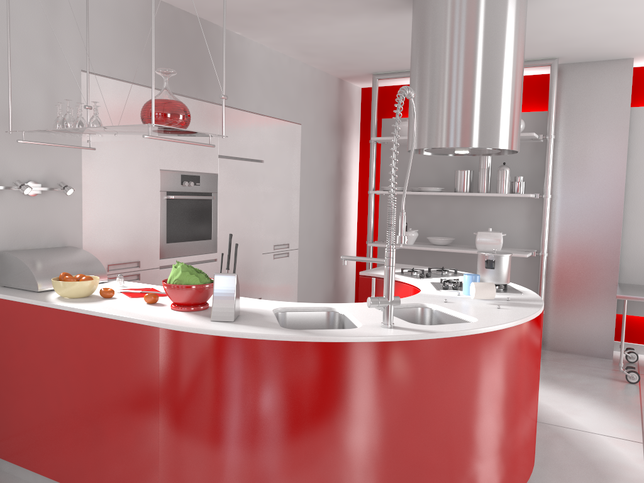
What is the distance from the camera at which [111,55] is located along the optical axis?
10.8 feet

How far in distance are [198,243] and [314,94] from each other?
2123 mm

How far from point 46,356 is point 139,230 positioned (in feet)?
4.13

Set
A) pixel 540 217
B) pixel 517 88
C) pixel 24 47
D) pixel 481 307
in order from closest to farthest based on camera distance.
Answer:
pixel 481 307 < pixel 24 47 < pixel 517 88 < pixel 540 217

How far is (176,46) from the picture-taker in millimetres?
3738

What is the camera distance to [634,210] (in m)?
4.82

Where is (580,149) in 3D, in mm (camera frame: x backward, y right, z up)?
(-4936, 2285, 815)

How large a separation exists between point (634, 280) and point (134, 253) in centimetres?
414

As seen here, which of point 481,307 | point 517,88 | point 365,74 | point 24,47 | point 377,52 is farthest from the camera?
point 365,74

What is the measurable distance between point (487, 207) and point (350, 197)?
5.03ft

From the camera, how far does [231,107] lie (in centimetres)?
428

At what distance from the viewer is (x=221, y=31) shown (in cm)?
413

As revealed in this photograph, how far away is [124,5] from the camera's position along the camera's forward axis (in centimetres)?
334

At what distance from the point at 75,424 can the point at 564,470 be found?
2.38 meters

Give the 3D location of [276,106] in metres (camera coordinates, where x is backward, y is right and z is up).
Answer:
(-4.83, -0.39, 1.17)

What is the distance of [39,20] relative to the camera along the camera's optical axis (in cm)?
288

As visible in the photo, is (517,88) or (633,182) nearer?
(517,88)

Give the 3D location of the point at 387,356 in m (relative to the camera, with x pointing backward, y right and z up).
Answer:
(-1.99, 0.23, -0.41)

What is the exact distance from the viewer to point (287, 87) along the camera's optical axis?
496 centimetres

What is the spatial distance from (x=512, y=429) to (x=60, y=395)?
1.93 metres

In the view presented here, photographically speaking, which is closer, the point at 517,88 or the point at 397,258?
the point at 517,88

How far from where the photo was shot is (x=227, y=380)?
200cm

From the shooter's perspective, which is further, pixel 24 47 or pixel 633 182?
pixel 633 182
